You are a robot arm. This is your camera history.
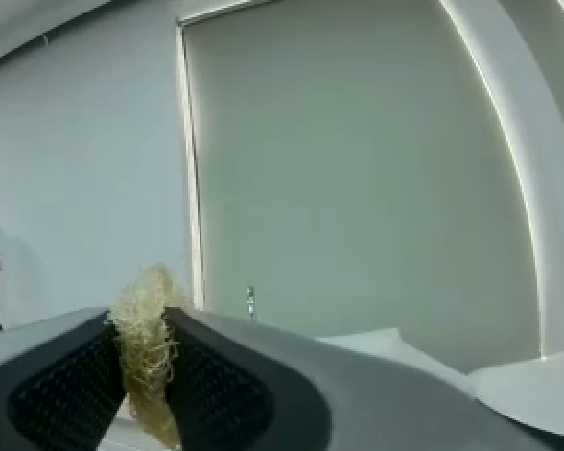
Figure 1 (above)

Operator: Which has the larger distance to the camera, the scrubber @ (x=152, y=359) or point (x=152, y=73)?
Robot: Point (x=152, y=73)
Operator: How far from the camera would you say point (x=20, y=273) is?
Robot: 1.13 meters
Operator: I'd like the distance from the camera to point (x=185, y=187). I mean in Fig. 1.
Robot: 1.21 meters
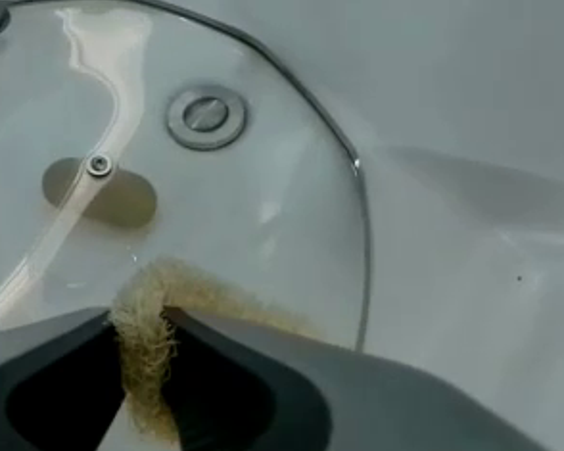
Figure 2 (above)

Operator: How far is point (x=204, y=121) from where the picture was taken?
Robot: 0.20 meters
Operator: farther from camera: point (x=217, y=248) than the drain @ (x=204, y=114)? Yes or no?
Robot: No
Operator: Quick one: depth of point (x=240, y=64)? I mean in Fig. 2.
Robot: 0.22 meters
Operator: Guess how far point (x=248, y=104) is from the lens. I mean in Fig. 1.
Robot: 1.39 meters
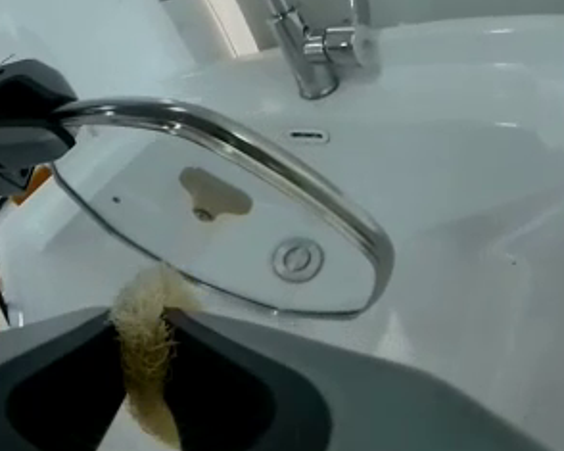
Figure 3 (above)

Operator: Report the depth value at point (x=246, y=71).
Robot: 0.42 meters
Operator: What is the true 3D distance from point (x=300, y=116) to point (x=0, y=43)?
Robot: 1.39 meters
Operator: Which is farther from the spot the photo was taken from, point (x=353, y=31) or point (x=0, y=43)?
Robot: Point (x=0, y=43)
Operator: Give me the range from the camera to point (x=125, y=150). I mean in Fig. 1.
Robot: 1.21 meters
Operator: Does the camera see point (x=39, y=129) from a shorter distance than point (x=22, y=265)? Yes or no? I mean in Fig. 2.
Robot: No
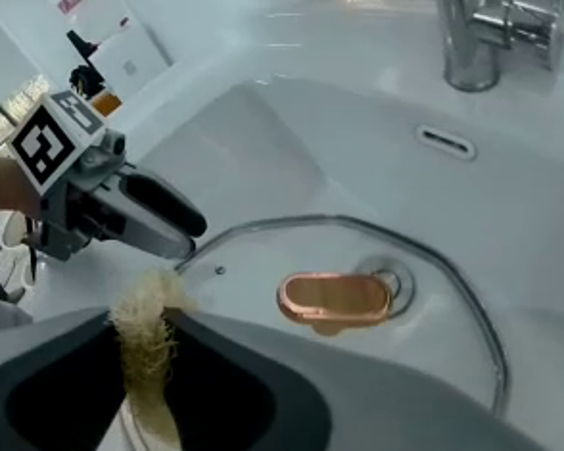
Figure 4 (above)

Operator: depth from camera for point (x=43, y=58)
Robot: 2.32 meters
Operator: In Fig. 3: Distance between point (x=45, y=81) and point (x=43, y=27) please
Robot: 1.00 meters
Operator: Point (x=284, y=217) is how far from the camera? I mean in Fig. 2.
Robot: 0.19 meters
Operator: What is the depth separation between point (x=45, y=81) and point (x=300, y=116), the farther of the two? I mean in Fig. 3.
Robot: 0.20 meters
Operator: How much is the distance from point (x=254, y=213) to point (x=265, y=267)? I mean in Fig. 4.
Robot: 0.08 meters
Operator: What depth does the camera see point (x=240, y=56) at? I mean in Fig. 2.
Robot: 0.22 meters
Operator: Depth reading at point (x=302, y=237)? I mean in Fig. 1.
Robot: 1.31 meters
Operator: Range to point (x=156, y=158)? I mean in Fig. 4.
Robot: 0.39 meters
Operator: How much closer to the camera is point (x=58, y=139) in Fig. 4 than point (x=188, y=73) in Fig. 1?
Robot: 1.25 meters
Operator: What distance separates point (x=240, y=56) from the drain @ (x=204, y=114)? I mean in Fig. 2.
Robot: 0.06 meters
